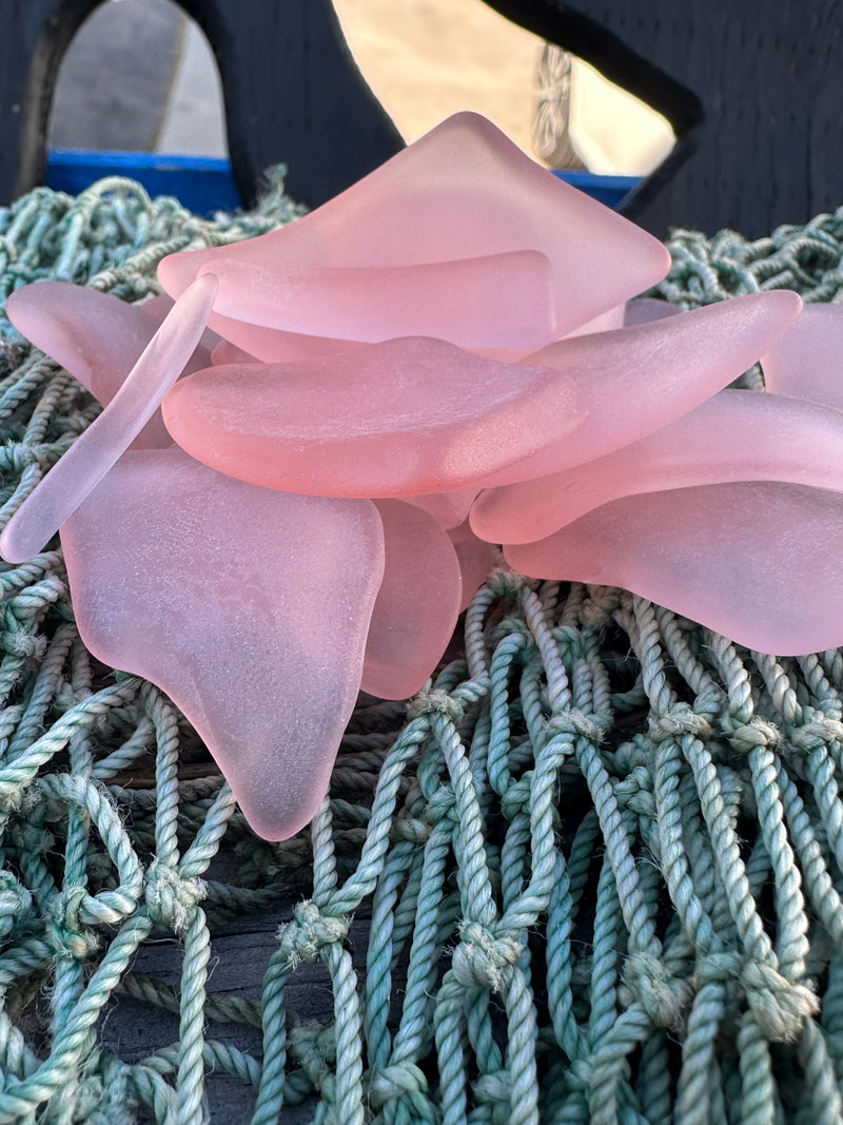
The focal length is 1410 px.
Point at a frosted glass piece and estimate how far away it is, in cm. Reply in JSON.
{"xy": [455, 220], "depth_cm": 31.3}
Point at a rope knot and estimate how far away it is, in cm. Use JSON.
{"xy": [777, 1002], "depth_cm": 23.1}
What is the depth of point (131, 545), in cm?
27.4
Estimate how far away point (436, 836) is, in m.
0.269
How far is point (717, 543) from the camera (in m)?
0.284
